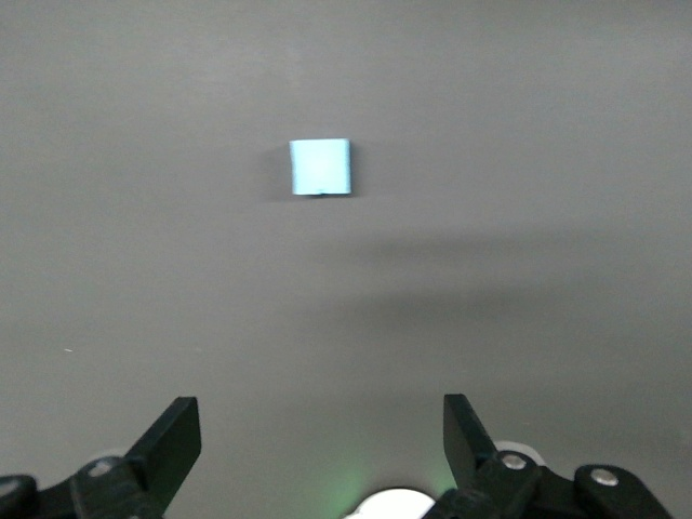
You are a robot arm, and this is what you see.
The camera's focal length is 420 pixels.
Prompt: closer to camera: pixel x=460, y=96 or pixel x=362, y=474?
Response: Pixel x=460, y=96

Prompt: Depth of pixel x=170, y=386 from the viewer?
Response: Approx. 62.0 cm

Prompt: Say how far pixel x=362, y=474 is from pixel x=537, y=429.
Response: Approx. 28.5 cm

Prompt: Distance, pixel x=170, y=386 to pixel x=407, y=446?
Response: Approx. 37.3 cm

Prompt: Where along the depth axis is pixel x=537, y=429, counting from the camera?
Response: Approx. 64.9 cm

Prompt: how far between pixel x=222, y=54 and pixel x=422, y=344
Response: Approx. 45.7 cm

